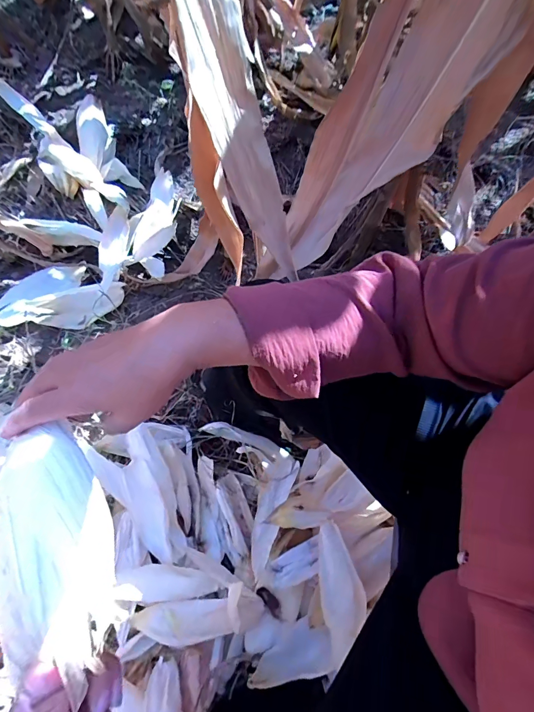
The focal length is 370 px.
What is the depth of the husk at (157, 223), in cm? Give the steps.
Edges: (170, 172), (144, 268)
Real span: about 22.9 cm
Span in the image = sqrt((170 - 144)^2 + (268 - 172)^2) = 99 px
Depth = focal length * real span / span in the image = 370 * 22.9 / 99 = 85.6 cm
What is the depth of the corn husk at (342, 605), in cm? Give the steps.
Edges: (323, 523), (347, 654)
Real span: about 21.4 cm
Span in the image = sqrt((347 - 323)^2 + (654 - 523)^2) = 133 px
Depth = focal length * real span / span in the image = 370 * 21.4 / 133 = 59.5 cm
